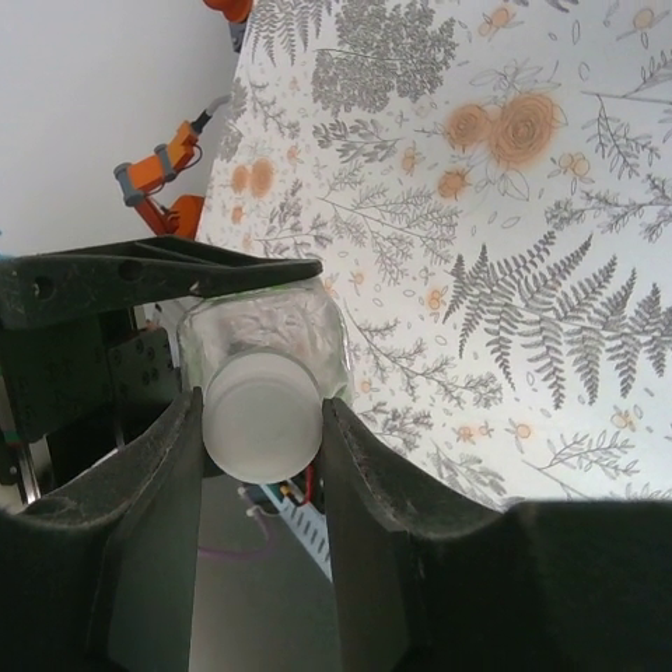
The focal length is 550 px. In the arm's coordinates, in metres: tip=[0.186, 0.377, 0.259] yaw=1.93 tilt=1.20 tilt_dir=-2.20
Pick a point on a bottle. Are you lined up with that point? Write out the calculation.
Bottle: at (263, 353)
Where the gripper would land if lowered vertically: (641, 379)
Gap right in the picture ≈ 0.005 m (as if seen from straight overhead; perspective puts the point's pixel left of the landing spot)
Gap up in the picture ≈ 0.013 m
Picture right, in the arm's axes = (cos(yaw), sin(yaw)) = (cos(1.93), sin(1.93)) = (-0.352, 0.936)
Picture up, in the arm's axes = (-sin(yaw), cos(yaw)) = (-0.936, -0.352)
Move = gap right × picture right + gap up × picture up = 0.005 × (-0.352, 0.936) + 0.013 × (-0.936, -0.352) = (-0.014, 0.000) m
New position = tip + move = (0.186, 0.377) + (-0.014, 0.000) = (0.172, 0.377) m
Length of the move = √((-0.014)² + 0.000²) = 0.014 m
Lined up (within 0.02 m)? 0.014 < 0.02, so yes
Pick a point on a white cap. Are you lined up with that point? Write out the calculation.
White cap: at (263, 399)
Where the gripper would land if lowered vertically: (641, 379)
Gap right in the picture ≈ 0.010 m (as if seen from straight overhead; perspective puts the point's pixel left of the landing spot)
Gap up in the picture ≈ 0.002 m
Picture right, in the arm's axes = (cos(yaw), sin(yaw)) = (cos(1.93), sin(1.93)) = (-0.352, 0.936)
Picture up, in the arm's axes = (-sin(yaw), cos(yaw)) = (-0.936, -0.352)
Move = gap right × picture right + gap up × picture up = 0.010 × (-0.352, 0.936) + 0.002 × (-0.936, -0.352) = (-0.005, 0.009) m
New position = tip + move = (0.186, 0.377) + (-0.005, 0.009) = (0.181, 0.386) m
Length of the move = √((-0.005)² + 0.009²) = 0.010 m
Lined up (within 0.02 m)? 0.010 < 0.02, so yes
